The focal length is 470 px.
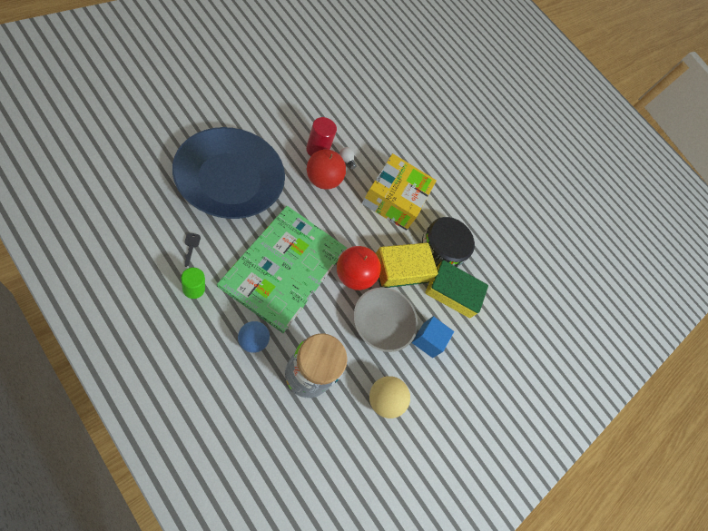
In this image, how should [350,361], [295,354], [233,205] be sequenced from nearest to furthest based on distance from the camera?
[295,354] < [350,361] < [233,205]

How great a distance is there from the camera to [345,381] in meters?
0.68

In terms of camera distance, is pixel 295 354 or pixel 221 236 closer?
pixel 295 354

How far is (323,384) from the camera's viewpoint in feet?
1.89

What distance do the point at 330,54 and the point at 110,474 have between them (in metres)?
1.22

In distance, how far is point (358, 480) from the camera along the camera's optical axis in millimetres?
628

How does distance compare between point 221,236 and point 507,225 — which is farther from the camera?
point 507,225

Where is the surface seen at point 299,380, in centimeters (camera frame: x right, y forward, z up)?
(-6.7, 58.8, -14.3)

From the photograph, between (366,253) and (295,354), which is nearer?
(295,354)

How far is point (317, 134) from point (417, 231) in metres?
0.24

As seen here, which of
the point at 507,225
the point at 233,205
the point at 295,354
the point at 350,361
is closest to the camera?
the point at 295,354

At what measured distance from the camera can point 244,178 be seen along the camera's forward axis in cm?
76.7

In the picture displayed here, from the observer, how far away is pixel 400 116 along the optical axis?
924mm

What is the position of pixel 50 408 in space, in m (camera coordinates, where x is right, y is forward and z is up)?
(-0.672, 1.045, -0.317)

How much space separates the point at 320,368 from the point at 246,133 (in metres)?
0.42

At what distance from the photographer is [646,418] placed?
6.037ft

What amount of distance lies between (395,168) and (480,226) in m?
0.20

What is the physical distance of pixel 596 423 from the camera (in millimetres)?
761

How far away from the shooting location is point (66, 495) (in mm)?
801

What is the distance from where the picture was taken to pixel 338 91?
0.91m

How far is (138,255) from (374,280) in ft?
1.12

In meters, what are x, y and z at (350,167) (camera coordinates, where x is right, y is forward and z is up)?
(-0.006, 0.824, 0.170)

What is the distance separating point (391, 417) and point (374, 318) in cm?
15.3
